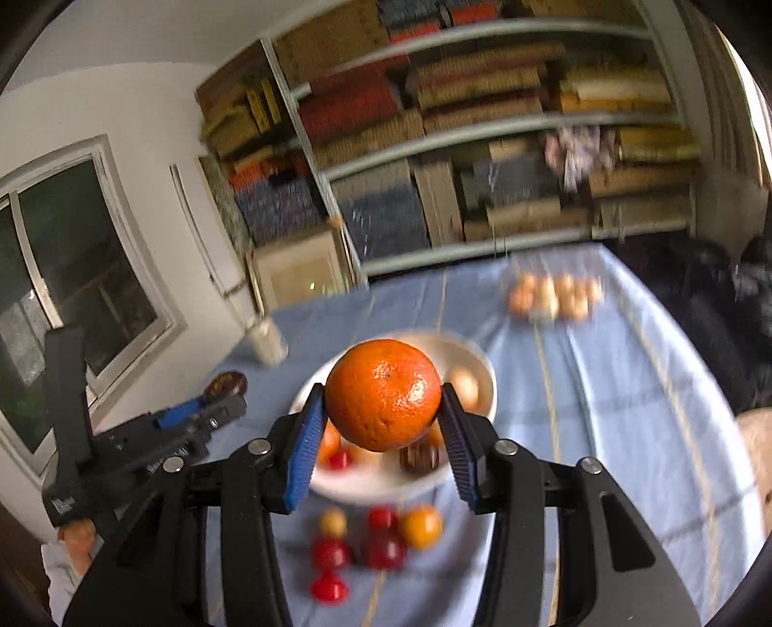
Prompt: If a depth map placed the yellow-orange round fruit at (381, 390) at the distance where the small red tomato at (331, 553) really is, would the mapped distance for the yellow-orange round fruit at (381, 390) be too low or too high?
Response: Too high

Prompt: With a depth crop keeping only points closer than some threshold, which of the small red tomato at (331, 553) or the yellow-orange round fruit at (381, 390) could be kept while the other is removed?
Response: The yellow-orange round fruit

